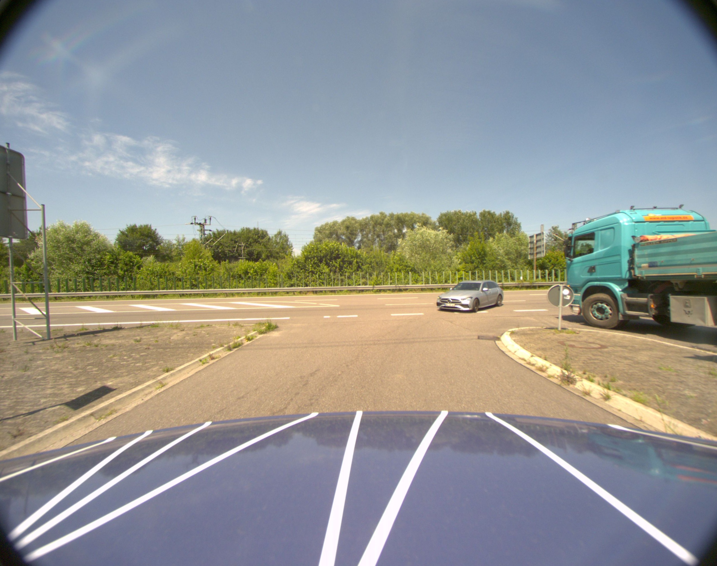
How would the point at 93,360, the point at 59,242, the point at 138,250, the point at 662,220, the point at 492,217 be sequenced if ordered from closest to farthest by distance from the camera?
1. the point at 93,360
2. the point at 662,220
3. the point at 59,242
4. the point at 138,250
5. the point at 492,217

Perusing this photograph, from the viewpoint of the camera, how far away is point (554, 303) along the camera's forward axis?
21.5 feet

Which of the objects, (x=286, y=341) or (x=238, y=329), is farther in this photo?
(x=238, y=329)

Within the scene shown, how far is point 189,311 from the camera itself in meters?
14.7

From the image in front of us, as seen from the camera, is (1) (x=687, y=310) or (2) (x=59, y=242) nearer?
(1) (x=687, y=310)

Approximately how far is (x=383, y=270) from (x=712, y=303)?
21.6 m

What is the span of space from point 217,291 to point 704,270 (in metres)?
26.1

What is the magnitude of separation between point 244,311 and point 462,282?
69.9ft

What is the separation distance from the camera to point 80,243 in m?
23.4

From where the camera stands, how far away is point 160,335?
811cm

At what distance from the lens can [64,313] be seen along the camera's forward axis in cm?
1478

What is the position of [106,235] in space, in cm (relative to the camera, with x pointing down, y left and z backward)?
(-498, 2524, -2508)

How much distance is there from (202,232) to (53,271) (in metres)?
13.1

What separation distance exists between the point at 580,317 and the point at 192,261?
97.1 feet

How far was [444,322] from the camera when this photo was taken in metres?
9.93

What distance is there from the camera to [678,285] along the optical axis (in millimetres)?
5687

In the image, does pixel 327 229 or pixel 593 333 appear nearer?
pixel 593 333

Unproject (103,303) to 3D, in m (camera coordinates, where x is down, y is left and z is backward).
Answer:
(1.38, 20.64, -20.23)

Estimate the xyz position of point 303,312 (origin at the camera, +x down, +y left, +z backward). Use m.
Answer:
(1.43, 3.04, -13.68)

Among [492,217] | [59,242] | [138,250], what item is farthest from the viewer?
[492,217]

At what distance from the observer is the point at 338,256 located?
27.4 metres

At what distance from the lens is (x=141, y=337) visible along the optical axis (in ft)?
25.8

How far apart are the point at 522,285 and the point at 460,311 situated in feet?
52.9
